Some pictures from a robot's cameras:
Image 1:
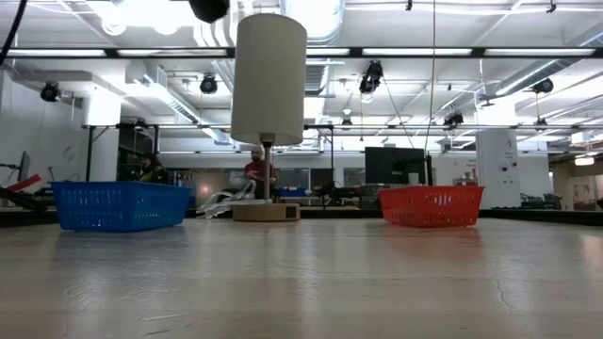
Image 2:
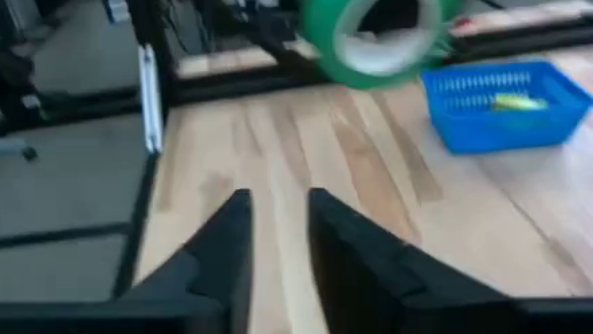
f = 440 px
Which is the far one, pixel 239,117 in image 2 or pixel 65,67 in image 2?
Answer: pixel 65,67 in image 2
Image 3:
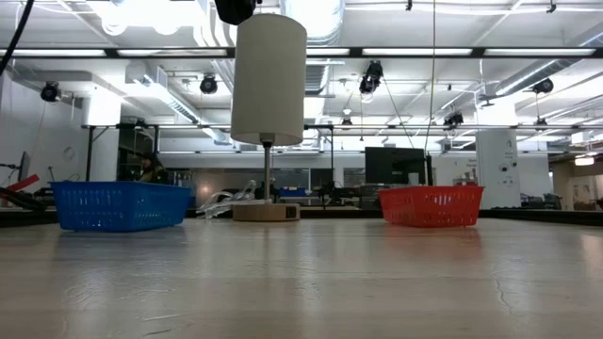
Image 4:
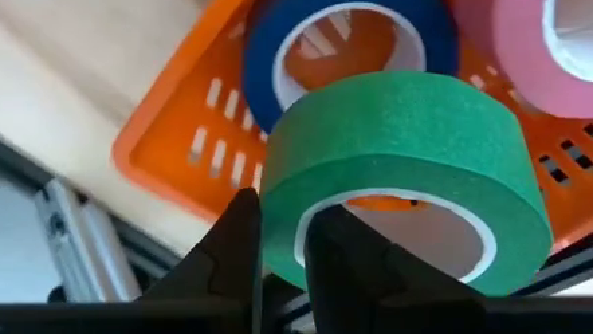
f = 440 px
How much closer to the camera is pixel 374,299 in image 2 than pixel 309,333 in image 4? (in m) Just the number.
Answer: 0.141
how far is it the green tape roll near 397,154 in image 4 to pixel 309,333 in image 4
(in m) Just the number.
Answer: 0.155
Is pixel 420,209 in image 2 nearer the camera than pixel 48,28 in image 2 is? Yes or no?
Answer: Yes.
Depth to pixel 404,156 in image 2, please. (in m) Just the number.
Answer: 0.522
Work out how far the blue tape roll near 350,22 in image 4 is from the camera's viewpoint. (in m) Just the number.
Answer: 0.138
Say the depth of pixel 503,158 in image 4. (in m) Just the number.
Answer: 0.086
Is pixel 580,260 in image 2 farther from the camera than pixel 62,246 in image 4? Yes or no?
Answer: Yes.
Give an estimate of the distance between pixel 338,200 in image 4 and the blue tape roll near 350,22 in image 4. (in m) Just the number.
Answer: 0.072
